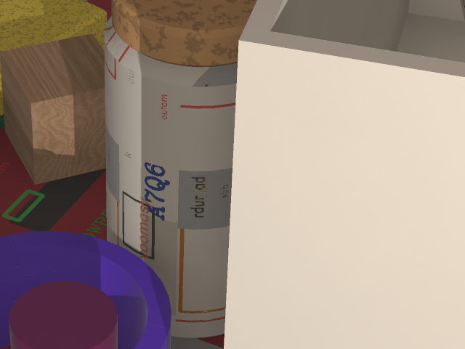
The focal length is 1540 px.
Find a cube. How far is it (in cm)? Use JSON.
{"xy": [56, 107], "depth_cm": 66.7}
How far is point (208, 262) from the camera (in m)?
0.58
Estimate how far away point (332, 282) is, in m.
0.41
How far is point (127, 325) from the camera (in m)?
0.58
